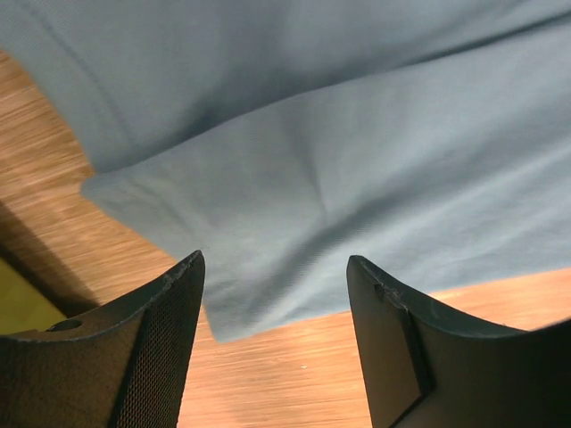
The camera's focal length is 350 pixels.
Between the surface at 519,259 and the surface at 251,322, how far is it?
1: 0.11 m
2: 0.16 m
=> 2
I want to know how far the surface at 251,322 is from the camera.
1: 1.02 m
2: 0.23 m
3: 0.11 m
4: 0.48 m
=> 2
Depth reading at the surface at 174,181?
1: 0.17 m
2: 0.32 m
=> 1
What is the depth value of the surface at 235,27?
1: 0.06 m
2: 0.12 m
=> 2
